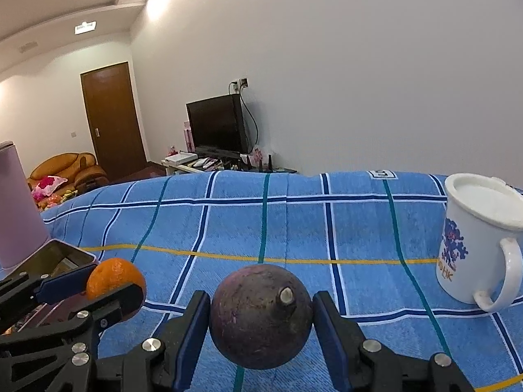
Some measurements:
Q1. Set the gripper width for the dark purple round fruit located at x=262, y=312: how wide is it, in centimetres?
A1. 4.5

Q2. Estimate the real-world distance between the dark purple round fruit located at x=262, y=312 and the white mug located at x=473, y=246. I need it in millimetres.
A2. 177

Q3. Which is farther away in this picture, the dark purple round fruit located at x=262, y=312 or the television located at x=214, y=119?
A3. television

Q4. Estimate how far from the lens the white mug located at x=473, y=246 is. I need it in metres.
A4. 0.145

